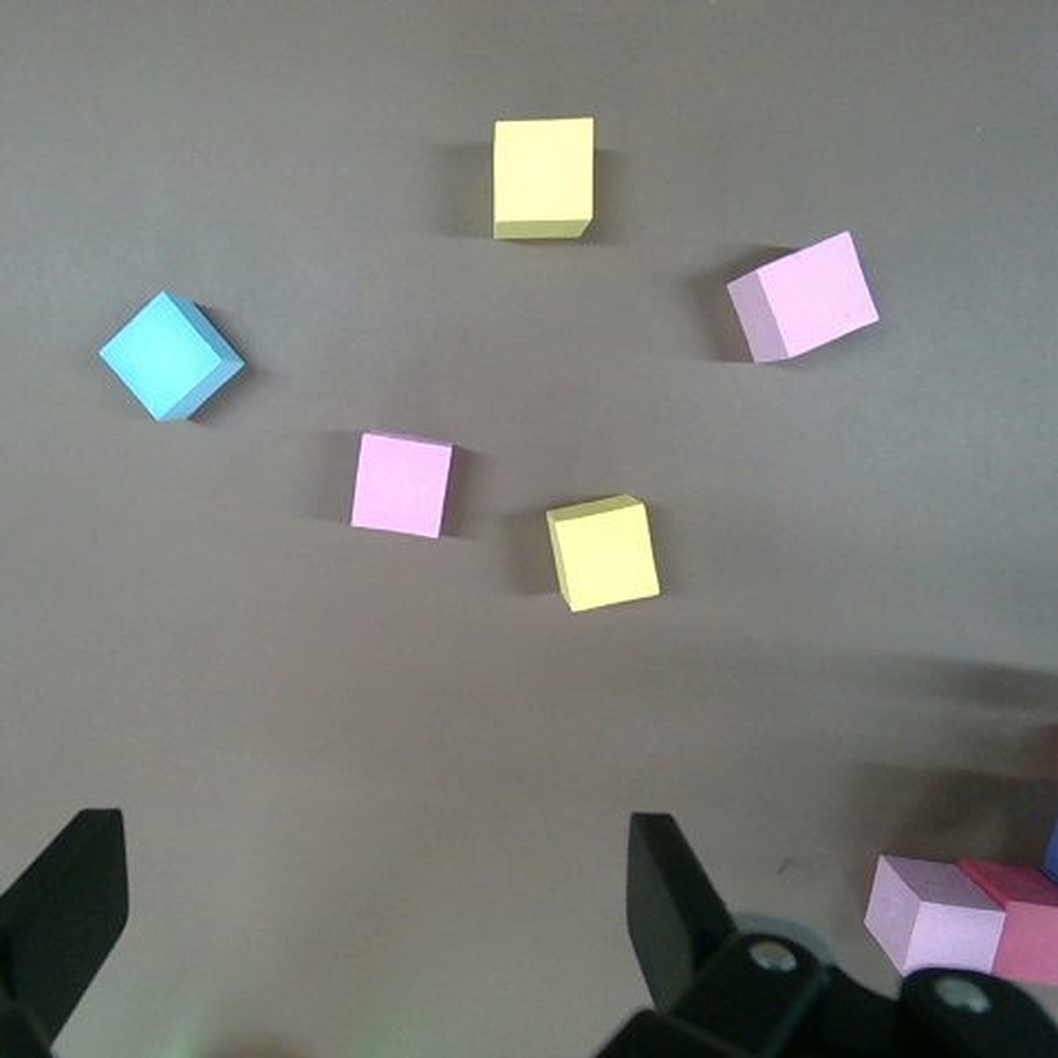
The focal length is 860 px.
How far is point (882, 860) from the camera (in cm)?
65.7
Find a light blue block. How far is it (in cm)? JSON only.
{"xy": [170, 353], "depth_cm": 56.0}
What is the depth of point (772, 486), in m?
0.62
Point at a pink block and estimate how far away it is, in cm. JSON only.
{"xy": [931, 915], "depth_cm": 60.1}
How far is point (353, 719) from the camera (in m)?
0.66
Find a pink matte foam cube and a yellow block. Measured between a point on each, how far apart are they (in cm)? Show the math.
Pink matte foam cube: at (803, 298), depth ≈ 53.5 cm
Yellow block: at (543, 159), depth ≈ 52.9 cm
Difference across the image ≈ 18.5 cm
Depth difference = 53.5 - 52.9 = 0.6 cm
Straight-line distance = √(difference across the image² + depth difference²) = √(18.5² + 0.6²) = 18.5 cm
